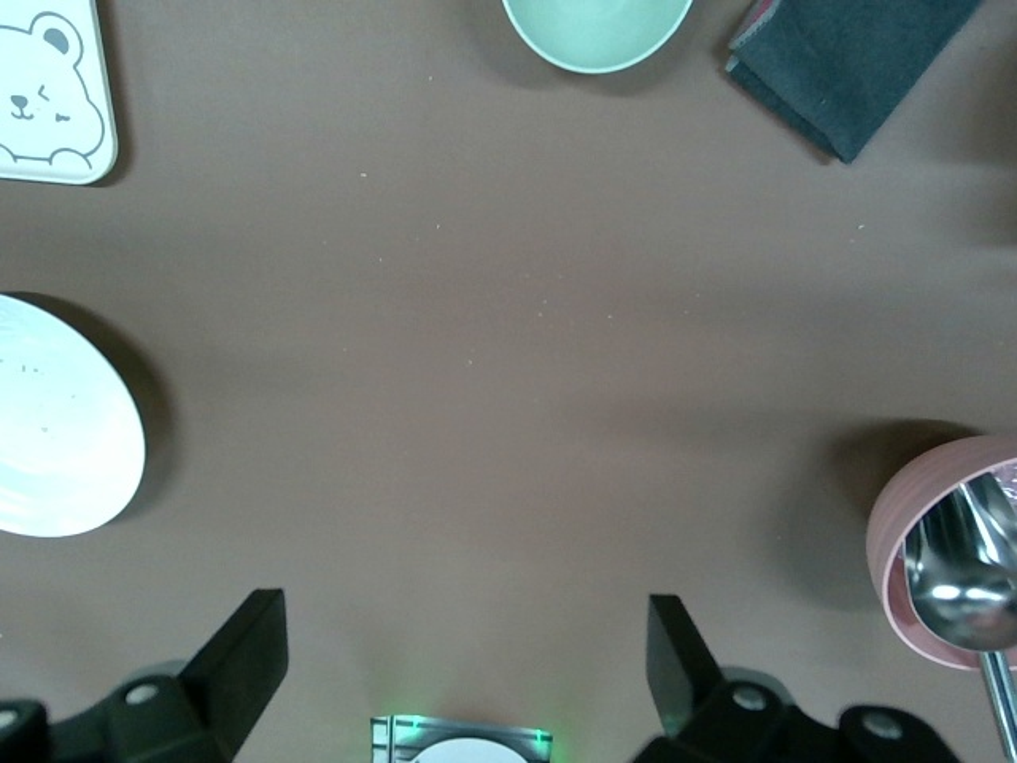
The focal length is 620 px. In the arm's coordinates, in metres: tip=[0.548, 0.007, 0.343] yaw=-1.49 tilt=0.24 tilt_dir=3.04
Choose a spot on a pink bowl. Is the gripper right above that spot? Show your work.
Pink bowl: pixel (919, 485)
Where the gripper would land: (512, 309)
Error right in the picture ≈ 0.304 m
Error up in the picture ≈ -0.120 m
Picture right, in the arm's axes = (cos(yaw), sin(yaw)) = (cos(-1.49), sin(-1.49)) = (0.081, -0.997)
Picture up, in the arm's axes = (-sin(yaw), cos(yaw)) = (0.997, 0.081)
Move = error right · picture right + error up · picture up = 0.304 · (0.081, -0.997) + (-0.120) · (0.997, 0.081) = (-0.095, -0.313) m
Target = tip + move = (0.548, 0.007) + (-0.095, -0.313) = (0.453, -0.306) m
Distance to move = √((-0.095)² + (-0.313)²) = 0.327 m
Lined up (within 0.02 m)? 0.327 ≥ 0.02, so no
